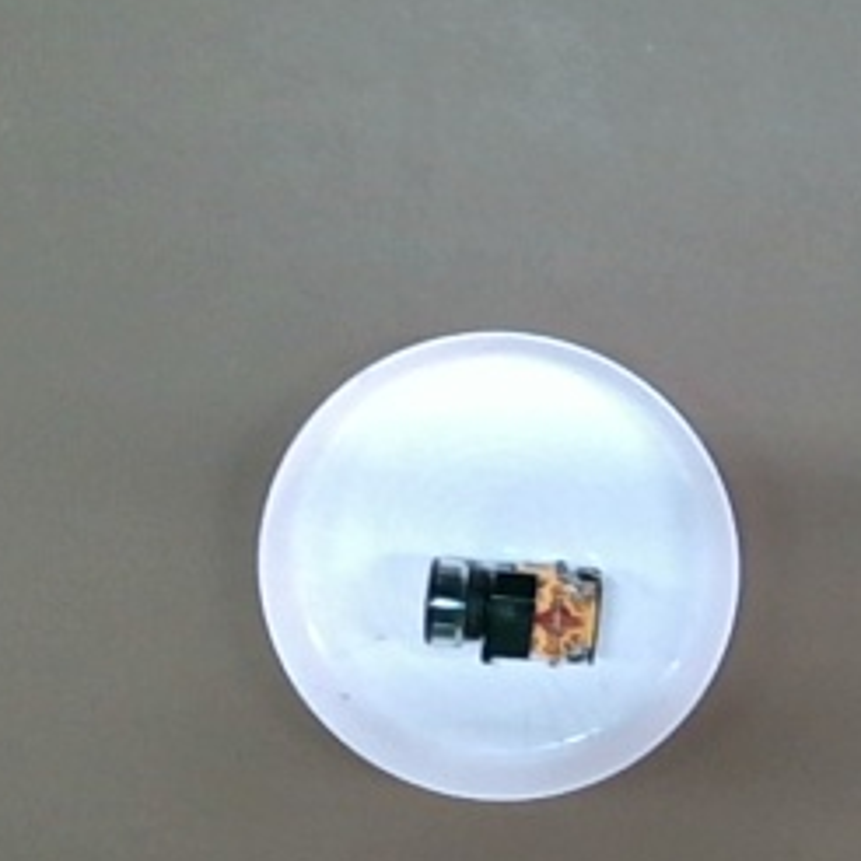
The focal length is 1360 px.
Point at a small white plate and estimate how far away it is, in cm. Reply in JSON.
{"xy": [481, 446], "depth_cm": 52.6}
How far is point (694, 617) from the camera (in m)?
0.533
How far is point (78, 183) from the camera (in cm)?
50.9
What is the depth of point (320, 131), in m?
0.503
